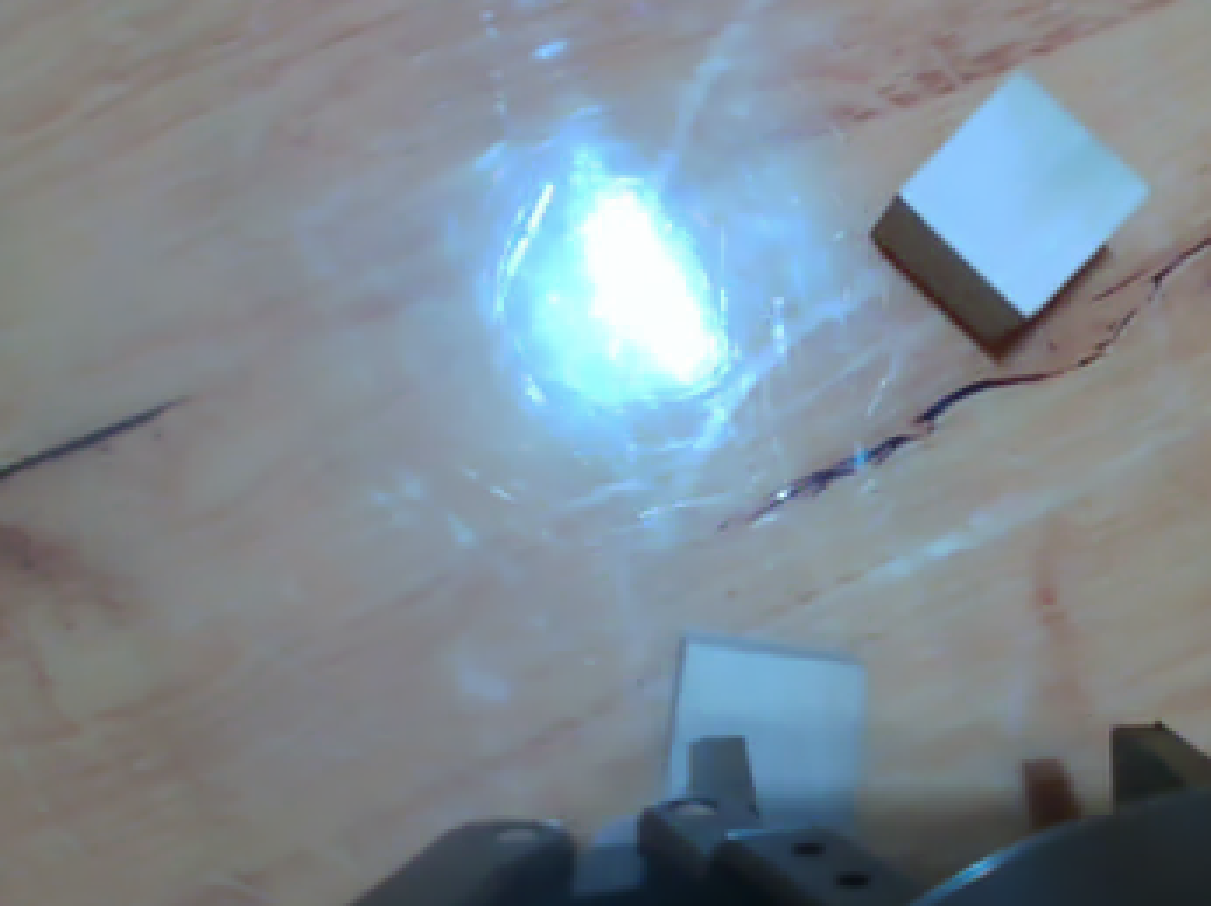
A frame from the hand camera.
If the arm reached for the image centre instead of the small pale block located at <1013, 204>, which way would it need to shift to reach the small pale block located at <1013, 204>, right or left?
right
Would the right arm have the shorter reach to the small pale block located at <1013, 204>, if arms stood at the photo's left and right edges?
yes
